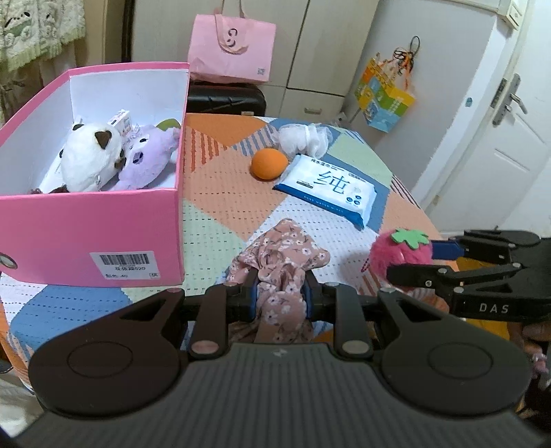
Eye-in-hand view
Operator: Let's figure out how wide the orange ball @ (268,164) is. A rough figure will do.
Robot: I'd put it at 4 cm.
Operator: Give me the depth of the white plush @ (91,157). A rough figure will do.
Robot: Looks like 20 cm.
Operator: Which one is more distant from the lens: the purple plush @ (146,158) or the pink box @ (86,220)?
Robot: The purple plush is the more distant one.
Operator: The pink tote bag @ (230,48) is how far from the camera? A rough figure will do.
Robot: It's roughly 80 cm from the lens.
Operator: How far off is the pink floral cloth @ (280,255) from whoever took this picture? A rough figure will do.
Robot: Somewhere near 14 cm.
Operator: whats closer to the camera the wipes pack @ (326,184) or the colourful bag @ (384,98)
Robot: It looks like the wipes pack is nearer.
